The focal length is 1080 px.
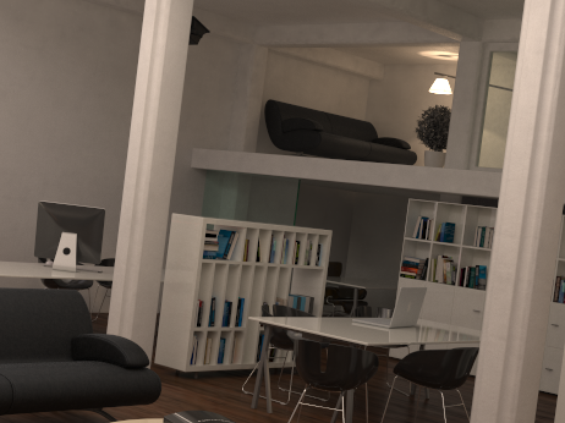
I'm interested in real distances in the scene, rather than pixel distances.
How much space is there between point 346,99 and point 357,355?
44.1 feet

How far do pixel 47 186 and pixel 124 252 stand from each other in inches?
219

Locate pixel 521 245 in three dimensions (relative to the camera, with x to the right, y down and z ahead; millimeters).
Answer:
(1931, 273, 8778)

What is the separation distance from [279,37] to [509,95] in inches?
187

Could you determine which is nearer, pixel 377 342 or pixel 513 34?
pixel 377 342

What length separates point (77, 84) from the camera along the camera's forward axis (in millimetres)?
17361

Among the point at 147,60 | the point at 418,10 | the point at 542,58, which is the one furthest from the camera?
the point at 418,10

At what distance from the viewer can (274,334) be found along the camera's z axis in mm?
11931

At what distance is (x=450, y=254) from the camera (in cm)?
1656

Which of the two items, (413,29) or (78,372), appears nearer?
(78,372)

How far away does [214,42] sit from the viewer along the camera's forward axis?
19.5 meters

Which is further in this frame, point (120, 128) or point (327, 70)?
point (327, 70)

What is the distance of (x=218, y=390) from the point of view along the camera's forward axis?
12125mm

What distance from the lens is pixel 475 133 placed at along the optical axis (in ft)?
54.8

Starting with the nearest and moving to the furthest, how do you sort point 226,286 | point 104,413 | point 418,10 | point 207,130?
1. point 104,413
2. point 226,286
3. point 418,10
4. point 207,130

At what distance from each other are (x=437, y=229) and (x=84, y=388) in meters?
8.70

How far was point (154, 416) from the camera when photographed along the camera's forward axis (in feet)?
33.8

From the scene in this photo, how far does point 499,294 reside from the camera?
8839mm

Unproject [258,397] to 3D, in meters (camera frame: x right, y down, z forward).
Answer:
(-0.25, 1.96, 11.32)

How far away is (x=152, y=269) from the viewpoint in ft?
39.6

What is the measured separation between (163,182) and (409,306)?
3.09 metres

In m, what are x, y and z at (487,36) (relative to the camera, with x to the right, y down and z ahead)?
(3.11, -2.66, 16.58)

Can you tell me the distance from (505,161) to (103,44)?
10.2m
